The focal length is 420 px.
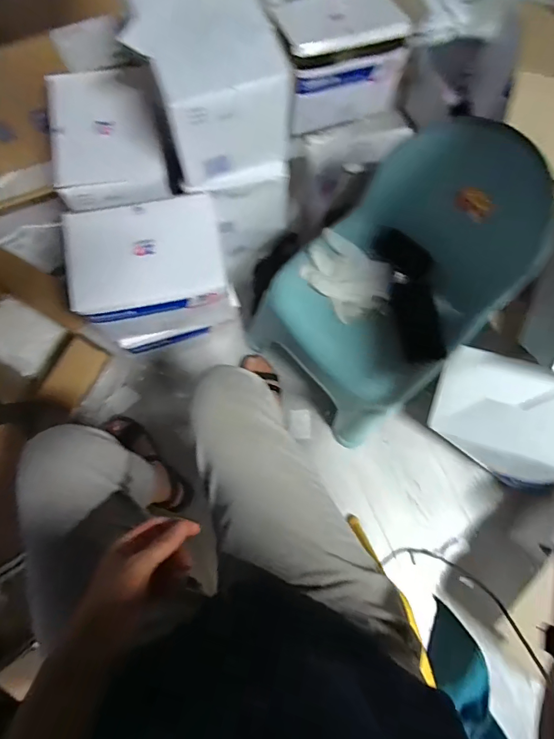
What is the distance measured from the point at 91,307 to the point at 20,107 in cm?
53.8

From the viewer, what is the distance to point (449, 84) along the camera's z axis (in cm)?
97.7

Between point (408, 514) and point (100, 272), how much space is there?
2.675 feet

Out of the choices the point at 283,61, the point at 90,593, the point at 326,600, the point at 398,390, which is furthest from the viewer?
the point at 398,390

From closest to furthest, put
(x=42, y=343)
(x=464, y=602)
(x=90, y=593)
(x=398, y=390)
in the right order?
(x=90, y=593), (x=398, y=390), (x=464, y=602), (x=42, y=343)

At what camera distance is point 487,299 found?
0.67 m

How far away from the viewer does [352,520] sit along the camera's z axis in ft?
3.06

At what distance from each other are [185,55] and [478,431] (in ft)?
2.87

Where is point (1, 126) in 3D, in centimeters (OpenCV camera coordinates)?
(-59.0, -52.0, 89.6)

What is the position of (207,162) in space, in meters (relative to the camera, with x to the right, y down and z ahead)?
(-0.116, -0.347, 0.697)

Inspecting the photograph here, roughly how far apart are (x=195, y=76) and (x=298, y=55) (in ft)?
1.07

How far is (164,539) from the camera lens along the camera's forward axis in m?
0.42

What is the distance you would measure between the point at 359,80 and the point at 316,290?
0.55 meters

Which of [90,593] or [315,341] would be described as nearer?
[90,593]

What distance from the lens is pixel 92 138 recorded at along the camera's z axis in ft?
2.70

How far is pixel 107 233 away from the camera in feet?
2.36

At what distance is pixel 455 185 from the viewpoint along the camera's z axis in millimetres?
671

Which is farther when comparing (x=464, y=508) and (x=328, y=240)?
(x=464, y=508)

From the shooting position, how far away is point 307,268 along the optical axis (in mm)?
759

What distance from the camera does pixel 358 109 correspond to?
39.47 inches

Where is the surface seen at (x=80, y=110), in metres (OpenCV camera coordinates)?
(-0.374, -0.491, 0.792)

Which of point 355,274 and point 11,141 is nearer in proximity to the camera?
point 355,274

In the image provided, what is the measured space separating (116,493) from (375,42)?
977 mm
